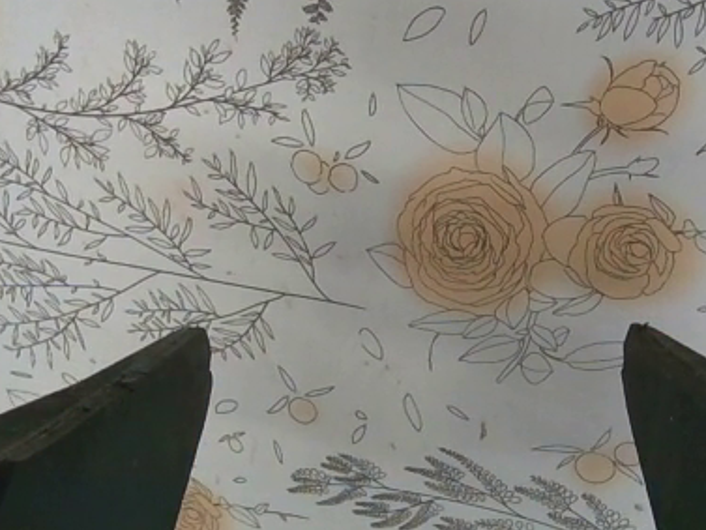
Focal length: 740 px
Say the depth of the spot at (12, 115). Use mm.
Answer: about 223 mm
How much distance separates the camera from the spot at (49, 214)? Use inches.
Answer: about 9.1 in
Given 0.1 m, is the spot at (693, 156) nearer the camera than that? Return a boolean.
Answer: false
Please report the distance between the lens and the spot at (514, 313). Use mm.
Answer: about 201 mm
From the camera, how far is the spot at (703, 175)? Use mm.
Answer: about 174 mm
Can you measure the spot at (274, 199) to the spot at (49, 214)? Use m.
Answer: about 0.073 m
